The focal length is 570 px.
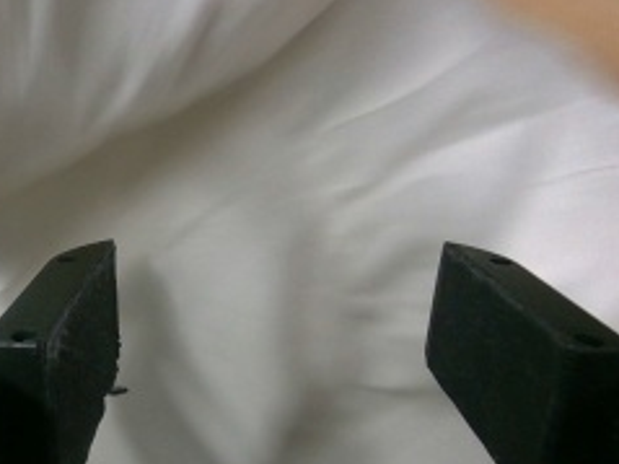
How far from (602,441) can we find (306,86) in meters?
0.18

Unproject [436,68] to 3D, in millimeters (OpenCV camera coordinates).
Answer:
(47, -63, 230)

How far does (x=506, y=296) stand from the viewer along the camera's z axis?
8.5 centimetres

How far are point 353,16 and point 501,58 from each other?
0.06 meters

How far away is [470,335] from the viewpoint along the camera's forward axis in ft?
0.30

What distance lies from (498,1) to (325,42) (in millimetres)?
81

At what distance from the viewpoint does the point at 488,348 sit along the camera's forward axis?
3.47 inches

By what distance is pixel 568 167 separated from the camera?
0.20 meters

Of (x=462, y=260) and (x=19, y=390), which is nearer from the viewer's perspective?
(x=19, y=390)

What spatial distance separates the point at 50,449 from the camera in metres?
0.06

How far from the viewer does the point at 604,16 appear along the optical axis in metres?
0.25

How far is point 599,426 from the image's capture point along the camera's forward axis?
72 mm

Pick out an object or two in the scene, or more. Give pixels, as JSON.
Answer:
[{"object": "cloth", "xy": [293, 208]}]

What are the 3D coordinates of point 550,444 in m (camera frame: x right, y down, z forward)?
(0.029, 0.027, 0.074)

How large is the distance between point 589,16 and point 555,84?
0.161 ft

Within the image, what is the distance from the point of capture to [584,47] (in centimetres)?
23.8
